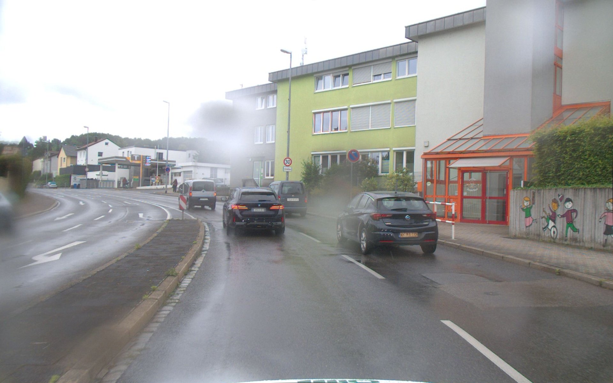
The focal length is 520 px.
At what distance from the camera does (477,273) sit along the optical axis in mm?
9385

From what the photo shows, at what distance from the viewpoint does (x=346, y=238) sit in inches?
572

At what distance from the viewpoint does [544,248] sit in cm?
1264

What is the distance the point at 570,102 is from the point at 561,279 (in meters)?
19.5

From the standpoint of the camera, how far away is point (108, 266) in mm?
9194

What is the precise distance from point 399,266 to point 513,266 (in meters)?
2.40

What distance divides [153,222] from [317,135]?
21111 mm

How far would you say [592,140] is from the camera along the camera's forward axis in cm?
1403

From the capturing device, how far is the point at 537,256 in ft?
35.1

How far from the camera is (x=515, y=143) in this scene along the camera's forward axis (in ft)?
76.3

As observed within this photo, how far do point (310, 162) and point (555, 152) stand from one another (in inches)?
1073

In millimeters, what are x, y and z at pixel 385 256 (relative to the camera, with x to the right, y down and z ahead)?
(1651, 1457, 11498)

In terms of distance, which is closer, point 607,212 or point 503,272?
point 503,272

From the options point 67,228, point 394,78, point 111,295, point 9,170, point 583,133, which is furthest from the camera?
point 394,78

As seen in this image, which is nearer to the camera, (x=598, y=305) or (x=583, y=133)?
(x=598, y=305)

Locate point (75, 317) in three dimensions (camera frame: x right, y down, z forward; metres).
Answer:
(-2.51, 1.31, 5.48)

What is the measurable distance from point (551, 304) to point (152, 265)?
6.42m

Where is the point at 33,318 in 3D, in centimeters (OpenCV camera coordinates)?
(-296, 132, 549)

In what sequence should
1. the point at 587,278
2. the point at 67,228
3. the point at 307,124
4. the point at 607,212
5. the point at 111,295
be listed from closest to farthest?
the point at 111,295 → the point at 587,278 → the point at 607,212 → the point at 67,228 → the point at 307,124

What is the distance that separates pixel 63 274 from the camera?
9285 millimetres

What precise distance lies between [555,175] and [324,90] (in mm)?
27081

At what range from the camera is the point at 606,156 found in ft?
44.7

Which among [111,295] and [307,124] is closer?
[111,295]
